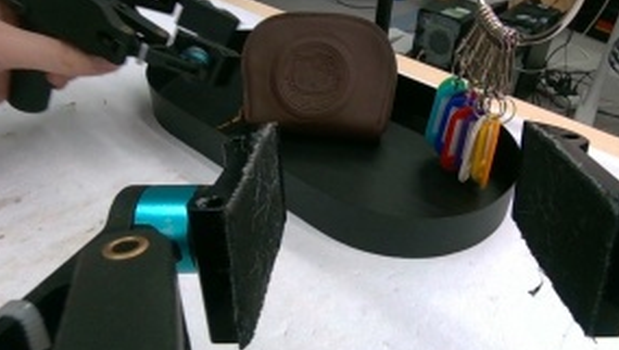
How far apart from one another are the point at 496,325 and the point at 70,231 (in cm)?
22.9

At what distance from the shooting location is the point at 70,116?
367mm

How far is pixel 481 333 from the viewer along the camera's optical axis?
0.215 metres

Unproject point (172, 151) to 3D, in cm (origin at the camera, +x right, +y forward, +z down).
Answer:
(-9.2, 33.4, -1.6)

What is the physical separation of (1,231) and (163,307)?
25.2 centimetres

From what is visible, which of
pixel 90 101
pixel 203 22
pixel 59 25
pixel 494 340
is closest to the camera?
pixel 494 340

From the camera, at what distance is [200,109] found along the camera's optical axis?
378 mm

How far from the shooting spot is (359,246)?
0.258 meters

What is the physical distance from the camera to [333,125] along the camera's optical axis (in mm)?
329

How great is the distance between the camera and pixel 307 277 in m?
0.243

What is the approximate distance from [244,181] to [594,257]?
65mm

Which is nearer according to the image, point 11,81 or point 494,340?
point 494,340

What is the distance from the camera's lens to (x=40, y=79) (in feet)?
0.983

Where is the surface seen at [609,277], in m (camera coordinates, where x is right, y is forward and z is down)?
(0.051, 0.074, 0.017)

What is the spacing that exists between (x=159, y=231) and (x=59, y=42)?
22.8cm

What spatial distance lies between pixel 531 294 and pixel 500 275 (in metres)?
0.018

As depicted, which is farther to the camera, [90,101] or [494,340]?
[90,101]

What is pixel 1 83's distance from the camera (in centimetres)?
29.3

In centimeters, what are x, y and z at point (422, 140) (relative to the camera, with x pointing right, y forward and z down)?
(8.6, 34.9, -2.6)

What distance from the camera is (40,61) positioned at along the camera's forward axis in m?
0.263

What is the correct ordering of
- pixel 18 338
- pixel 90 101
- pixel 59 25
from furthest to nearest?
pixel 90 101
pixel 59 25
pixel 18 338

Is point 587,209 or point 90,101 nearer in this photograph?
point 587,209

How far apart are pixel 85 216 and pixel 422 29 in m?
1.485
